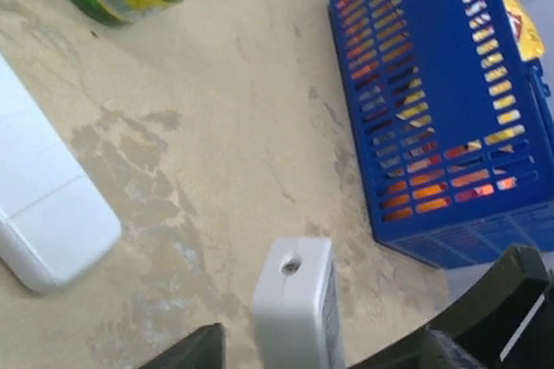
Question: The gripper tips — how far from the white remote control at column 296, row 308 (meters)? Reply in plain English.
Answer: Estimated at 0.014 m.

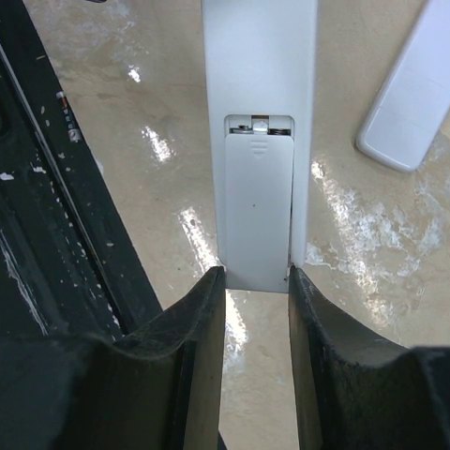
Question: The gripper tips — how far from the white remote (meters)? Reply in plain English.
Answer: Estimated at 0.220 m.

